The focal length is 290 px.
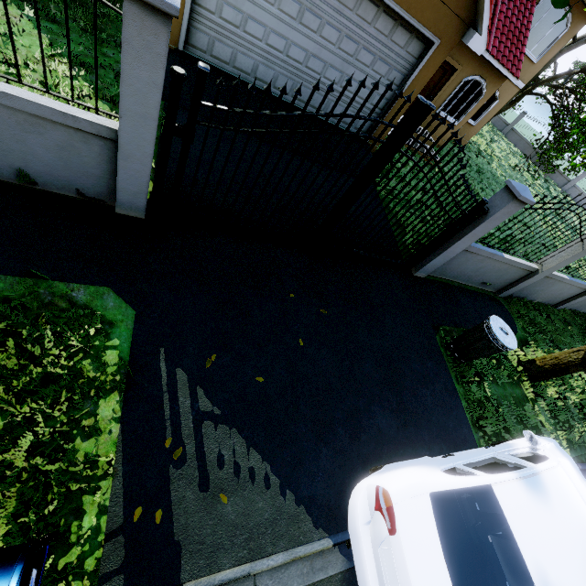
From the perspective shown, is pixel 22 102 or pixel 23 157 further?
pixel 23 157

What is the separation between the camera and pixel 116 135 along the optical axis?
126 inches

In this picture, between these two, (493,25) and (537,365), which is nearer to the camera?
(537,365)

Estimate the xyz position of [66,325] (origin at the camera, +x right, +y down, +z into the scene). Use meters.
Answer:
(-2.28, 0.33, 2.95)

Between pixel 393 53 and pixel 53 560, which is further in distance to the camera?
pixel 393 53

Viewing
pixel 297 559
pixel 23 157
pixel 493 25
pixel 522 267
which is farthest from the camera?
pixel 493 25

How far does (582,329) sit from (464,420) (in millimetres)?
8851

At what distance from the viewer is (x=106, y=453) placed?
8.72ft

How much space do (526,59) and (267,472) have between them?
18.9m

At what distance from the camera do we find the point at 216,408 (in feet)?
10.7

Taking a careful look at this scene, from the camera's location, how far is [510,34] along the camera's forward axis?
10523 millimetres

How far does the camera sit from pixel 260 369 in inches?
148

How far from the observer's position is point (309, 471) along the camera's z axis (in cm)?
344

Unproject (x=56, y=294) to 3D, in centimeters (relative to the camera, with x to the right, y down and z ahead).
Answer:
(-250, 1, 309)

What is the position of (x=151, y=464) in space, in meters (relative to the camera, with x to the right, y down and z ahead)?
(-1.34, 1.62, 2.77)

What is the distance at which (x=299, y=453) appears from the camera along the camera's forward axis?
3477 mm

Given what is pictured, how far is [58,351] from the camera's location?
2.80 meters

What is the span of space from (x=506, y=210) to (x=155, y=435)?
21.1 ft

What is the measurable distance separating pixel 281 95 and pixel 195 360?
3.12m

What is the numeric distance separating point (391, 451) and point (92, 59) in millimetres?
8105

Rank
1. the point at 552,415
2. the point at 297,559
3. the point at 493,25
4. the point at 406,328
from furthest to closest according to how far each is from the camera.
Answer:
the point at 493,25 → the point at 552,415 → the point at 406,328 → the point at 297,559

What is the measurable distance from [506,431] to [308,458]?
14.4 ft

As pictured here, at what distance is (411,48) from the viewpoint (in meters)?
6.77
